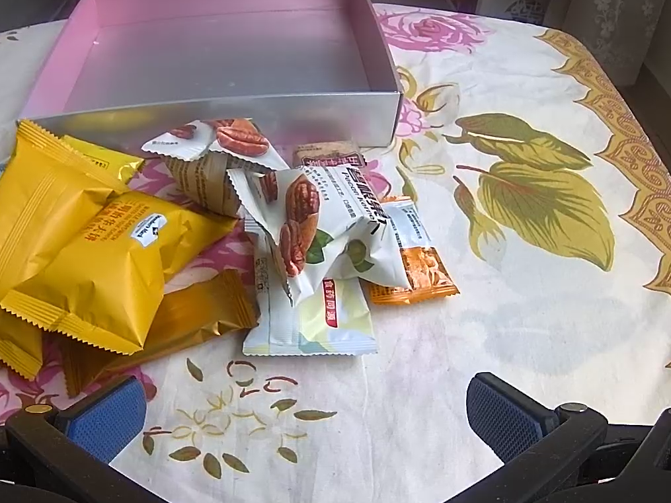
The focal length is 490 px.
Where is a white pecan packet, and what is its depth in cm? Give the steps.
Position in the image: (323, 221)
Edge pixels: (271, 251), (376, 198)
Apparent span = sqrt((376 - 271)^2 + (251 - 198)^2) = 118 px
Physical span: about 5.4 cm
Depth = focal length * physical span / apparent span = 490 * 5.4 / 118 = 22.4 cm
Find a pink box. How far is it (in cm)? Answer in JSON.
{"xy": [279, 48], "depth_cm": 38.6}
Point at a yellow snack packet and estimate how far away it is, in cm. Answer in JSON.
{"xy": [51, 188], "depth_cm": 22.4}
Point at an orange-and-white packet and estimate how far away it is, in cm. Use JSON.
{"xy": [430, 277], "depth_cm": 25.9}
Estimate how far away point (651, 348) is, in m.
0.247
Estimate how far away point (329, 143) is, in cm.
29.7
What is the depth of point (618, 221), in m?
0.304
